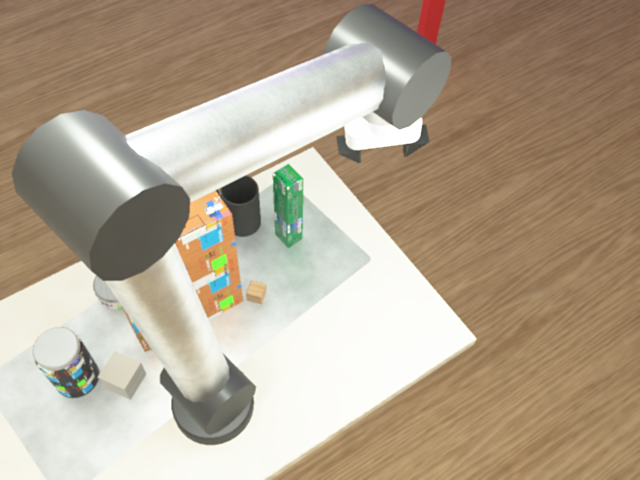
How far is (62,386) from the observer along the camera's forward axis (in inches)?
44.28

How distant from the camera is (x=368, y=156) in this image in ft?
8.399

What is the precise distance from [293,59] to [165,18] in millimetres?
608

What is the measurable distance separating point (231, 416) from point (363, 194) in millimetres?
1471

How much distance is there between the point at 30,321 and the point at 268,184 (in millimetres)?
539

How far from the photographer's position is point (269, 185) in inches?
56.82

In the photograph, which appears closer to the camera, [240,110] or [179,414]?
[240,110]

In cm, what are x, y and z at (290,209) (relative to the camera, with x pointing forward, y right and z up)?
(125.2, -5.4, 5.6)

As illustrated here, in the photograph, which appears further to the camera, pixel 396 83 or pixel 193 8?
pixel 193 8

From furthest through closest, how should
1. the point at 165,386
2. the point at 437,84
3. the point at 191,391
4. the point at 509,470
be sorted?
the point at 509,470 → the point at 165,386 → the point at 191,391 → the point at 437,84

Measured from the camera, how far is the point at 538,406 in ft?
6.726

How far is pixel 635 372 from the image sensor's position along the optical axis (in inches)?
83.47

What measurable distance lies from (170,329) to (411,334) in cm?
59.2

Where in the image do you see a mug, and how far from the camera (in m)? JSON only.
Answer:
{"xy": [245, 212], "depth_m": 1.301}

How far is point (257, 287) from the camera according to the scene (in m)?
1.274

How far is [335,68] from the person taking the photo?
73.2 cm

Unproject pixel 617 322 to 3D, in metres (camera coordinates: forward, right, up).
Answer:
(2.213, 0.971, -0.269)

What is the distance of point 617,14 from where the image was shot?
305.8cm
